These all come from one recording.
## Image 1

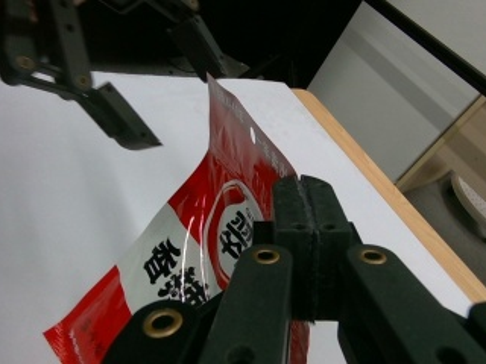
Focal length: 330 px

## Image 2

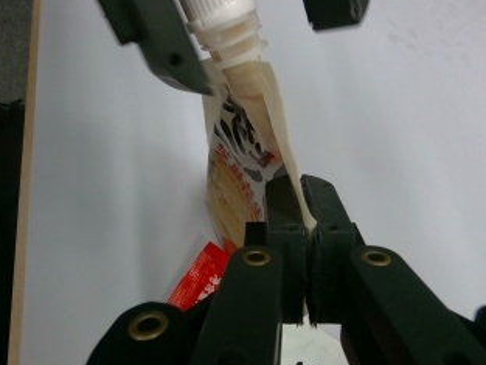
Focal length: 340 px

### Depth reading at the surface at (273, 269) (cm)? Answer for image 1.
It's 6.6 cm away.

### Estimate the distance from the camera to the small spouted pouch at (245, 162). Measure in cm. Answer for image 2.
Its depth is about 12.5 cm.

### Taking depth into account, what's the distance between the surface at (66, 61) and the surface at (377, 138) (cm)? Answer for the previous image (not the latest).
158.4 cm

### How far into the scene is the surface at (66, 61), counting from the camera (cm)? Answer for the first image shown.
I'd say 15.6 cm.

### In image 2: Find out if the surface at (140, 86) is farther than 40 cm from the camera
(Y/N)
N

